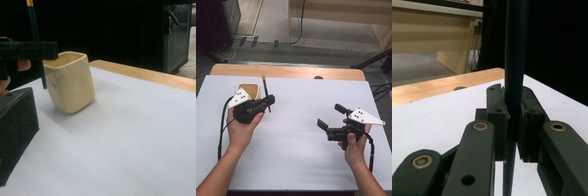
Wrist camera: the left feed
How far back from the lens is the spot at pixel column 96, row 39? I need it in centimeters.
125.8 cm

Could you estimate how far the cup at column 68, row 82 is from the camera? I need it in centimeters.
35.1 cm

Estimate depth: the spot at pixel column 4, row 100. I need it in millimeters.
81 mm

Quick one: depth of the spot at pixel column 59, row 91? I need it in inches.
14.2 in

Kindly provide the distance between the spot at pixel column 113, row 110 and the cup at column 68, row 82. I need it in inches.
4.3 in

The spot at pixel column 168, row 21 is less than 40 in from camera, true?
No

